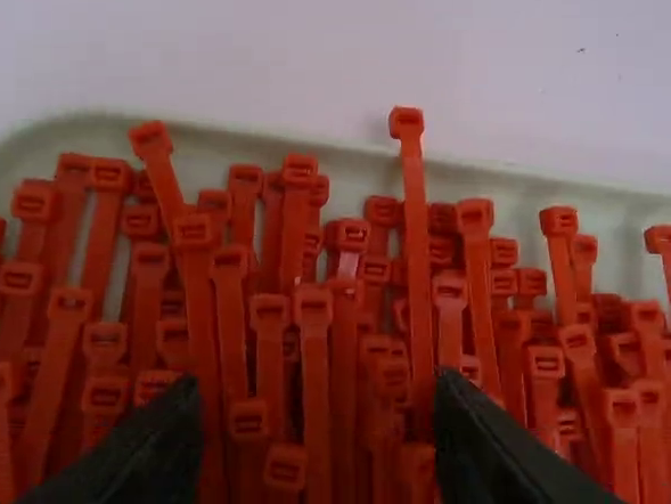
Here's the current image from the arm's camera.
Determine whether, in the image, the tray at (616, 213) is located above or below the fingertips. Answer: Above.
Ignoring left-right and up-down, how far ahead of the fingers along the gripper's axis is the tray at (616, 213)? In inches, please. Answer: Approx. 2.4 inches.
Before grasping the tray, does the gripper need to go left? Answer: No
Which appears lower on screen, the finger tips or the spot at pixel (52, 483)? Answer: The spot at pixel (52, 483).
